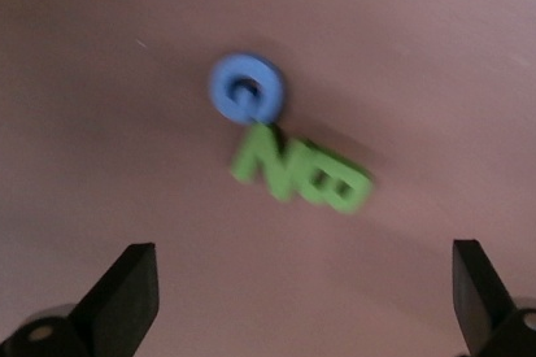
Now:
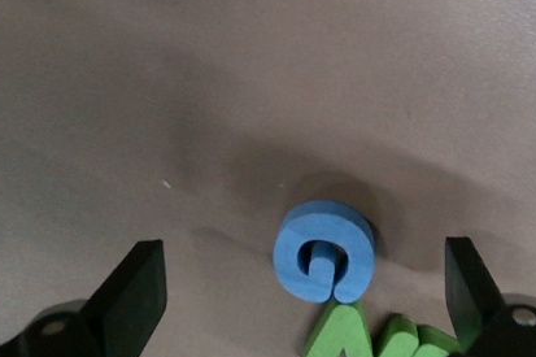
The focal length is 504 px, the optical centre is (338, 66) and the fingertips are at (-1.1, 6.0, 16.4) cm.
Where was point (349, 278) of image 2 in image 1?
[264, 105]
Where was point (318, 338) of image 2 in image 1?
[242, 149]
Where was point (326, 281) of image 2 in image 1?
[246, 106]
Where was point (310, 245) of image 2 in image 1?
[237, 83]
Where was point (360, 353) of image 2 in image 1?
[273, 160]
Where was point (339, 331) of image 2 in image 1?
[257, 142]
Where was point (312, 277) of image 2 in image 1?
[236, 102]
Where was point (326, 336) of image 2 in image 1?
[247, 146]
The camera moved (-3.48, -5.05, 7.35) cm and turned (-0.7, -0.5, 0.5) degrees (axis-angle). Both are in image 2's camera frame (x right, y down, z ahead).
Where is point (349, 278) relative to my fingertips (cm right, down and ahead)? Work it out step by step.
Same point in image 1: (264, 105)
Lens distortion: small
Without the rotation = (264, 105) rotated by (0.7, 0.5, -0.5) degrees = (269, 99)
Disparity in y = 99 - 278 = -179 px
Pixels from centre = 99 - 66 = 33 px
Depth = (focal length * move down - pixels from centre * move ahead) / disparity = (504 * (-5.05) - 33 * 7.35) / (-179) = (-2545.2 - 242.55) / (-179) = -2787.75 / (-179) = 15.6 cm
Right of the camera = (x - centre x) * depth / focal length = (349 - 338) * 15.6 / 504 = 0.3 cm
Down from the camera = (y - centre y) * depth / focal length = (278 - 66) * 15.6 / 504 = 6.6 cm
From the fingertips = (right, down, depth) - fingertips = (0.3, 6.6, 15.6) - (-1.1, 6.0, 16.4) = (1.4, 0.6, -0.8) cm
Is that point where the fingertips would close? yes
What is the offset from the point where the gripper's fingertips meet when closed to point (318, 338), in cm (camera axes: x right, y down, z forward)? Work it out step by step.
Same point in image 1: (242, 149)
Lens distortion: small
Without the rotation = (242, 149) rotated by (0.7, 0.5, -0.5) degrees = (247, 143)
Disparity in y = 143 - 338 = -195 px
Pixels from centre = 143 - 66 = 77 px
Depth = (focal length * move down - pixels from centre * move ahead) / disparity = (504 * (-5.05) - 77 * 7.35) / (-195) = (-2545.2 - 565.95) / (-195) = -3111.15 / (-195) = 16.0 cm
Right of the camera = (x - centre x) * depth / focal length = (318 - 338) * 16.0 / 504 = -0.6 cm
Down from the camera = (y - centre y) * depth / focal length = (338 - 66) * 16.0 / 504 = 8.6 cm
From the fingertips = (right, down, depth) - fingertips = (-0.6, 8.6, 16.0) - (-1.1, 6.0, 16.4) = (0.5, 2.6, -0.4) cm
Is that point where the fingertips would close? no
